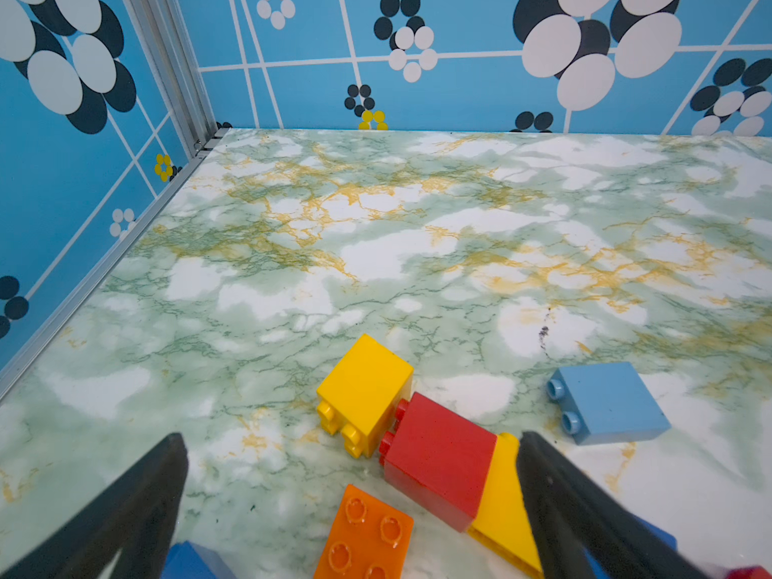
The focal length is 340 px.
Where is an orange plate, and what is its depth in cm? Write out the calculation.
Pixel: (367, 534)
Endpoints: (330, 531), (404, 558)
Size in pixels = √((404 − 330)² + (558 − 531)²) = 79 px
Actual size ≈ 3.1 cm
Depth = focal length × actual size / size in pixels = 340 × 3.1 / 79 = 13.3 cm
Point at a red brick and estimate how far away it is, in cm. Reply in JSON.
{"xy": [440, 456], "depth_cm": 14.1}
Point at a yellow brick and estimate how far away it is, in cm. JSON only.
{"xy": [365, 388], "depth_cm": 16.2}
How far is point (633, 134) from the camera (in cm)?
41.1
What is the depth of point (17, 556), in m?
0.152
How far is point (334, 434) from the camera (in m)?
0.179
